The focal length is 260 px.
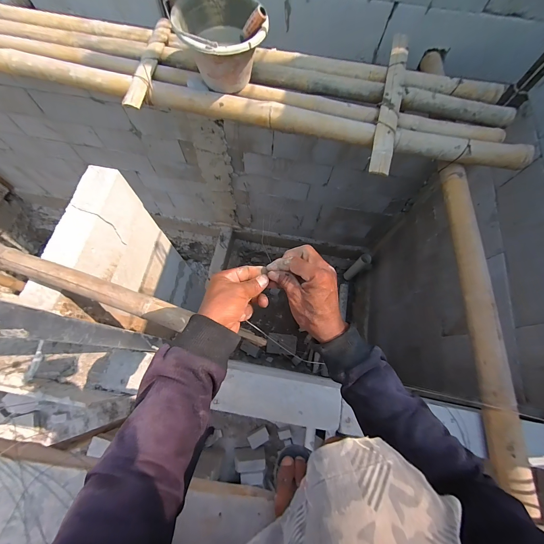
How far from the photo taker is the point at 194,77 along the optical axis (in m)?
0.829

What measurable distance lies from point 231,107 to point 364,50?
74.1cm

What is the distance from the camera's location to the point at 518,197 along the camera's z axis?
3.445ft

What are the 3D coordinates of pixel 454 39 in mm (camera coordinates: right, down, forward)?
(725, -923, 1019)

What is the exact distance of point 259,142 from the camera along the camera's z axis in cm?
164.5

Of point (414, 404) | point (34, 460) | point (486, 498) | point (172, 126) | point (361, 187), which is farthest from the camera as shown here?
point (361, 187)

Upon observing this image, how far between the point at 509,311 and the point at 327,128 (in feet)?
3.206

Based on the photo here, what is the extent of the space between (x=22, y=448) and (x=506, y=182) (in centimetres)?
176.3

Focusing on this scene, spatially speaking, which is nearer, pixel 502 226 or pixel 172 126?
pixel 502 226

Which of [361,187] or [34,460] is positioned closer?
[34,460]

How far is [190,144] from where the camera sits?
1.774m

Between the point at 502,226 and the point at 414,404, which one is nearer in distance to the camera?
the point at 414,404

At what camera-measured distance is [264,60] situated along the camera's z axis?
91.7cm

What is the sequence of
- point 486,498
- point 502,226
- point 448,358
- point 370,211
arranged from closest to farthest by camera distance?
point 486,498, point 502,226, point 448,358, point 370,211

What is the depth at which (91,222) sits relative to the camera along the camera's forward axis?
2.615 ft

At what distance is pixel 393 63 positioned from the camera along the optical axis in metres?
0.881

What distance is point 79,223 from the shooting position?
2.599 ft

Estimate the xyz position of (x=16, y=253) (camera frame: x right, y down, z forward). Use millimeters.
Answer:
(-710, -52, 714)

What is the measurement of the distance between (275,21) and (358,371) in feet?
4.439

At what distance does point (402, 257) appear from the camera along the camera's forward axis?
5.772ft

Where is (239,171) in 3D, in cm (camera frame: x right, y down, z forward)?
(-24.4, -75.3, 193.1)

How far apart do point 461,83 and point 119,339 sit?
4.281 ft

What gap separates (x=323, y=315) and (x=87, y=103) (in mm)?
2132
